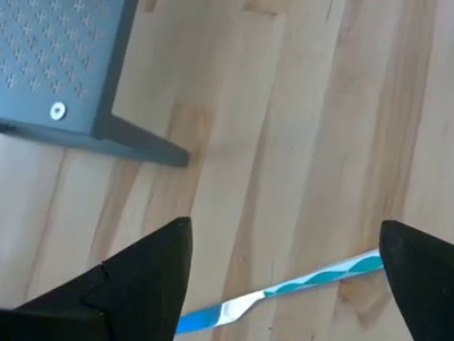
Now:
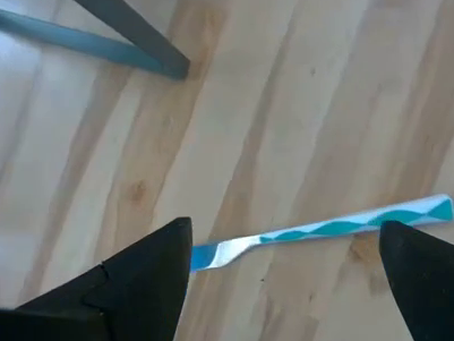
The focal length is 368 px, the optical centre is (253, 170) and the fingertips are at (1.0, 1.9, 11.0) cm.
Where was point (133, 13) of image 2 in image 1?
[146, 133]
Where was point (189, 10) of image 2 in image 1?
[184, 112]
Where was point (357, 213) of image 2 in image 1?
[340, 263]
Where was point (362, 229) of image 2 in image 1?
[345, 275]
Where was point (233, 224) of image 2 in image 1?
[240, 283]
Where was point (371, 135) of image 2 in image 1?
[343, 196]
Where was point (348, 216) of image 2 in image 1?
[333, 266]
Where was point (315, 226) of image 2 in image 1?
[307, 277]
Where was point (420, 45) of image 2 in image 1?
[371, 121]
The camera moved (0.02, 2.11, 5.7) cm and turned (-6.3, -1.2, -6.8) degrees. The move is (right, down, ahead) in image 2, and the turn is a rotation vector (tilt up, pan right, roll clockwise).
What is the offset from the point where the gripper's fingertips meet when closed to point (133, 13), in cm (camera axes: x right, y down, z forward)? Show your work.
Match in image 1: (146, 133)
Lens distortion: small
Corrected for the turn = (146, 133) rotated by (6.3, 1.2, 6.8) degrees = (160, 80)
Shift in y = 80 − 13 = 67 px
Pixels from centre = 80 − 170 = -90 px
Depth = (focal length × move down − pixels from centre × move ahead) / shift = (368 × 2.11 − (-90) × 5.7) / 67 = (776.48 − (-513)) / 67 = 1289.48 / 67 = 19.2 cm
Right of the camera = (x − centre x) × depth / focal length = (133 − 253) × 19.2 / 368 = -6.3 cm
Down from the camera = (y − centre y) × depth / focal length = (13 − 170) × 19.2 / 368 = -8.2 cm
From the fingertips = (right, down, depth) − fingertips = (-6.3, -8.2, 19.2) − (1.0, 1.9, 11.0) = (-7.3, -10.1, 8.2) cm
Between the fingers? no
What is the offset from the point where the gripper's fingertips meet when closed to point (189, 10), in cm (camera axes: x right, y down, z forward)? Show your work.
Match in image 1: (184, 112)
Lens distortion: small
Corrected for the turn = (184, 112) rotated by (6.3, 1.2, 6.8) degrees = (200, 62)
Shift in y = 62 − 10 = 52 px
Pixels from centre = 62 − 170 = -108 px
Depth = (focal length × move down − pixels from centre × move ahead) / shift = (368 × 2.11 − (-108) × 5.7) / 52 = (776.48 − (-615.6)) / 52 = 1392.08 / 52 = 26.8 cm
Right of the camera = (x − centre x) × depth / focal length = (189 − 253) × 26.8 / 368 = -4.7 cm
Down from the camera = (y − centre y) × depth / focal length = (10 − 170) × 26.8 / 368 = -11.7 cm
From the fingertips = (right, down, depth) − fingertips = (-4.7, -11.7, 26.8) − (1.0, 1.9, 11.0) = (-5.7, -13.6, 15.8) cm
Between the fingers? no
